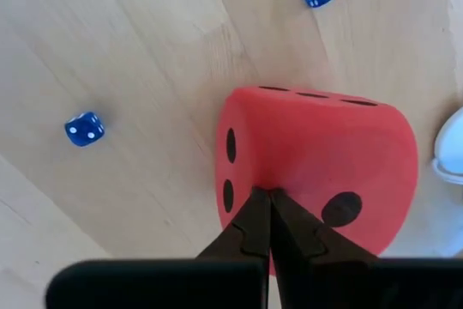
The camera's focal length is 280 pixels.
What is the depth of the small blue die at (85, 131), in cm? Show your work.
Physical span ~ 1.4 cm
Edge pixels: (78, 116), (91, 143)
Apparent span = sqrt((91 - 78)**2 + (143 - 116)**2) = 30 px
Depth = focal length * physical span / apparent span = 280 * 1.4 / 30 = 13.1 cm
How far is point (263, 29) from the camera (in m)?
0.15
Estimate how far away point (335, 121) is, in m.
0.10
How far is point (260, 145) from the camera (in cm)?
10.6
